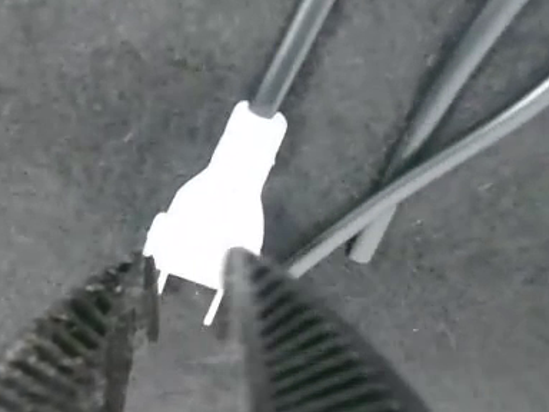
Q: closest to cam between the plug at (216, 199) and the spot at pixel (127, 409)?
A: Should be the plug at (216, 199).
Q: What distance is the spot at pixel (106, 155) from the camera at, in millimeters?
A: The spot at pixel (106, 155) sits about 128 mm away.
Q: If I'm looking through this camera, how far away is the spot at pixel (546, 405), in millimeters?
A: 166 mm, roughly.
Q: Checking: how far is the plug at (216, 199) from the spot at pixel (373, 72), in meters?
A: Looks like 0.037 m.
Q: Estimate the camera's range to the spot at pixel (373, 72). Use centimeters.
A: Its depth is about 11.5 cm.
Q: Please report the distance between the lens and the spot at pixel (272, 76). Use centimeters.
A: 11.4 cm or so.
